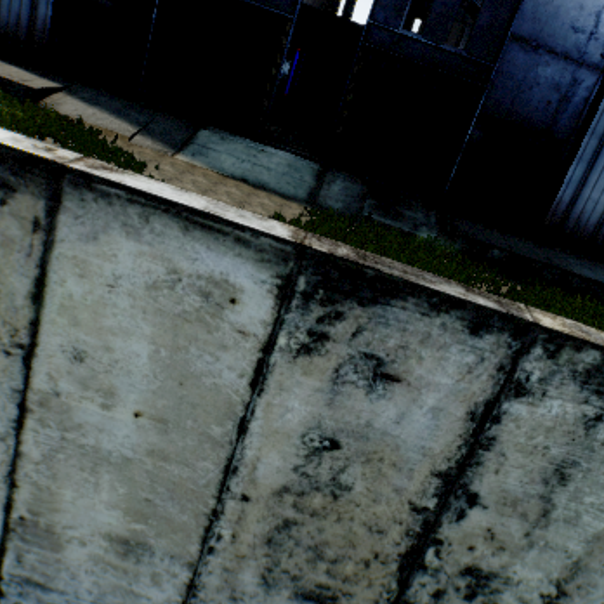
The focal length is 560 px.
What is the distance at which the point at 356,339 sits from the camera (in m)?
2.90

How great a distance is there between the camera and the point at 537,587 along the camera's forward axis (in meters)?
3.41

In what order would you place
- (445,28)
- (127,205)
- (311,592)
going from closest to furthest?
(127,205) → (311,592) → (445,28)

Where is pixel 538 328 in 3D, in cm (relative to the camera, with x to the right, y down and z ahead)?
(120, 13, 273)

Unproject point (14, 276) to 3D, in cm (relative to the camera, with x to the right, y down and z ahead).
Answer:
(-148, -14, 302)

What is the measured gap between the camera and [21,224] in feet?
9.49

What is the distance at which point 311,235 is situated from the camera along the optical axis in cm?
288

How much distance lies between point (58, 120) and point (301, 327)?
16.2 metres

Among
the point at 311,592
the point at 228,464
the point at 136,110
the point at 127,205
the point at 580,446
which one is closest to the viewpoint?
the point at 127,205

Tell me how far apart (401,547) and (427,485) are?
485 mm

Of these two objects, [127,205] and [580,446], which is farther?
[580,446]

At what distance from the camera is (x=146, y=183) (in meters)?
2.83

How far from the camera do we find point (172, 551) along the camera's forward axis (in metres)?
3.67

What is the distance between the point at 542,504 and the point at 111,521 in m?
2.56

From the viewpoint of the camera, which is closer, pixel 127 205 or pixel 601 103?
pixel 127 205

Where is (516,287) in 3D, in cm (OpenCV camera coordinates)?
(609, -42, 1526)

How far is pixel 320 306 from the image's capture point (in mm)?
2847

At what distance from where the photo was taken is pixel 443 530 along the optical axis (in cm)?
333

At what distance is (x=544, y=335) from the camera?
2.74m

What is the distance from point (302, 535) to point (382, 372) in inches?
48.1

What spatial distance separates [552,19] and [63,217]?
19.1 meters

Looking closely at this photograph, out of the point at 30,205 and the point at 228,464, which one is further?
the point at 228,464

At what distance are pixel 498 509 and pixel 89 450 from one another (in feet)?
7.83
